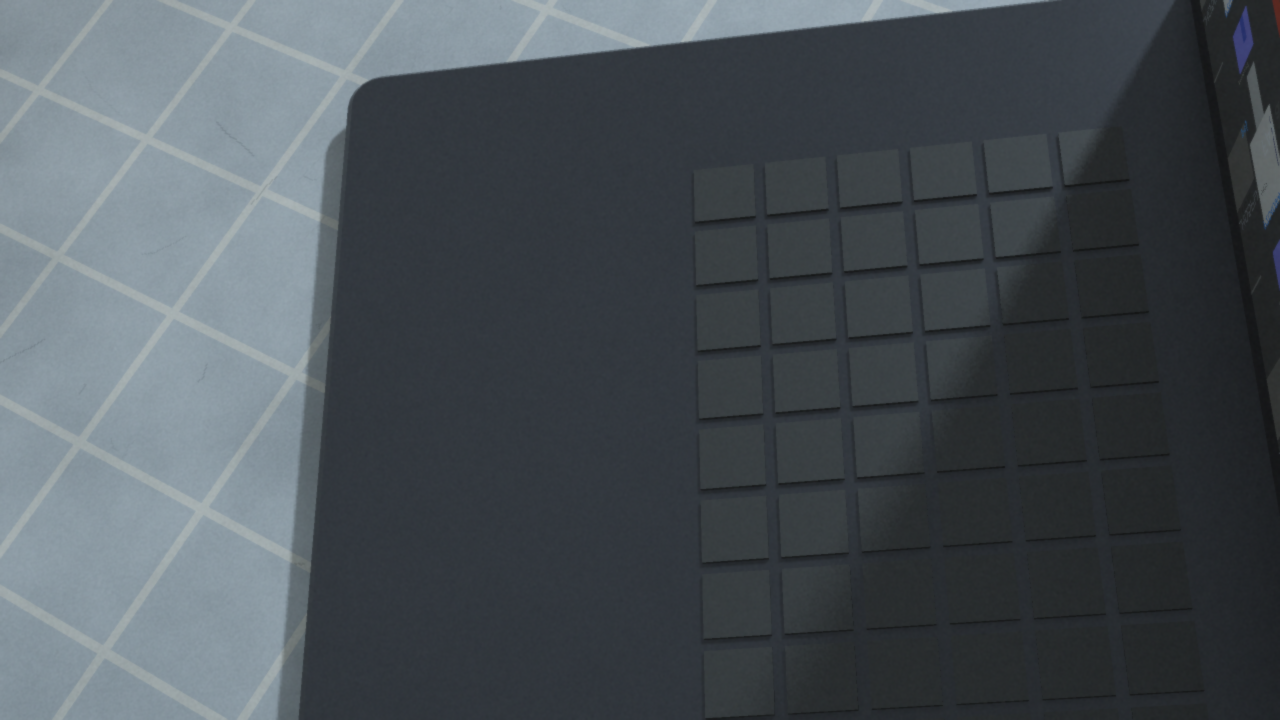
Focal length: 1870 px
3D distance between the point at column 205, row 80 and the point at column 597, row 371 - 0.168 m.
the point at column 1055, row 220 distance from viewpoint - 0.471 m.
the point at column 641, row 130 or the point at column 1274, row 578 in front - The point at column 1274, row 578.
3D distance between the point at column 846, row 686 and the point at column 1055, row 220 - 0.131 m.
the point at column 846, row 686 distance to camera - 0.427 m.
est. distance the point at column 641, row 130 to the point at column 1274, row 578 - 0.200 m.
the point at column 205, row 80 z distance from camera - 0.559 m.
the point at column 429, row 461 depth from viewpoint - 0.473 m.
